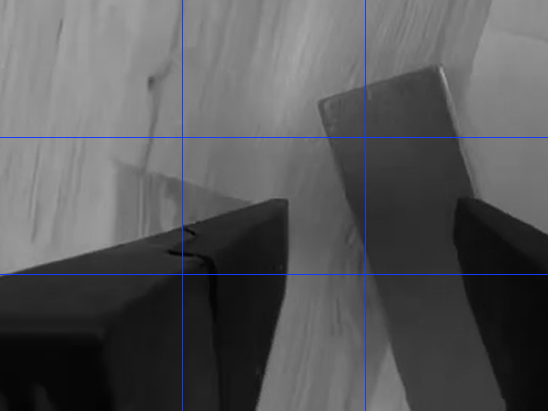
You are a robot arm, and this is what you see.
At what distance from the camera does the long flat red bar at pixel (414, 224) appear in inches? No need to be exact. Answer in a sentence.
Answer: From the look of it, the long flat red bar at pixel (414, 224) is 4 inches from the camera.
